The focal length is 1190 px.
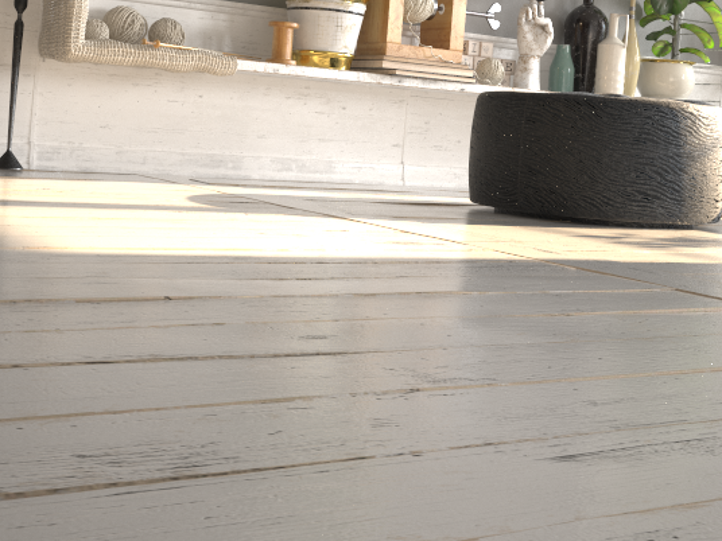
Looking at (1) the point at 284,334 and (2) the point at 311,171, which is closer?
(1) the point at 284,334

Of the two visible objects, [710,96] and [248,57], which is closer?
[248,57]

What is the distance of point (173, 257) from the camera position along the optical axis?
5.94 ft

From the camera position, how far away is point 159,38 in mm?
3734

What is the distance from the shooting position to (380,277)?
174cm

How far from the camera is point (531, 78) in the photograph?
4.45 metres

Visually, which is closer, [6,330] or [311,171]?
[6,330]

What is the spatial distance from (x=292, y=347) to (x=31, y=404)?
12.8 inches

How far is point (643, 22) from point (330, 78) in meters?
1.65

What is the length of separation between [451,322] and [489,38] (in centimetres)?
332

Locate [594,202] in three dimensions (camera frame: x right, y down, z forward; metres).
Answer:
(0.60, -0.17, 3.05)

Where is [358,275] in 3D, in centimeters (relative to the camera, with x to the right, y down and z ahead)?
(0, 1, 175)

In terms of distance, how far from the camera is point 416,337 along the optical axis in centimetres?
128

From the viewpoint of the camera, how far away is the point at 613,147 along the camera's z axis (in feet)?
9.91

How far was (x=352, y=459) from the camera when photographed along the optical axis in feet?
2.67

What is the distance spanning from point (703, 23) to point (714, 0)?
125mm

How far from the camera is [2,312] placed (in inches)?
49.7

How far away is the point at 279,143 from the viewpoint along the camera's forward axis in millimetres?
4174

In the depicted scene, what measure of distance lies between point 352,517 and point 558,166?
245 centimetres

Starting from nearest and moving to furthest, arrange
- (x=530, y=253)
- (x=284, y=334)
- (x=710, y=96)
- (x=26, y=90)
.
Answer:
(x=284, y=334) → (x=530, y=253) → (x=26, y=90) → (x=710, y=96)

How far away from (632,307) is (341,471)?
912 millimetres

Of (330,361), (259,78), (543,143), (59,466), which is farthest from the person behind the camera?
(259,78)

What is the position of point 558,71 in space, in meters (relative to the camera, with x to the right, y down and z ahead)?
(0.76, -0.77, 4.54)
